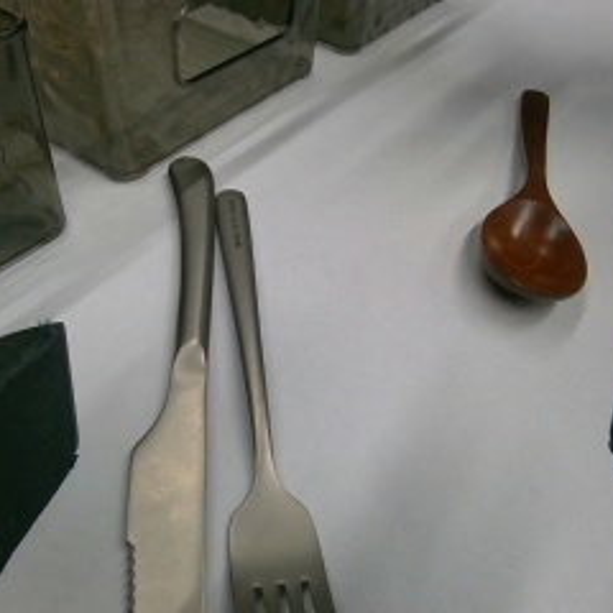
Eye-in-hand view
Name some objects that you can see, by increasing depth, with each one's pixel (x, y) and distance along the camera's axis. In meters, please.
- silver fork: [277, 563], 0.142 m
- silver knife: [167, 542], 0.143 m
- brown wooden spoon: [527, 246], 0.211 m

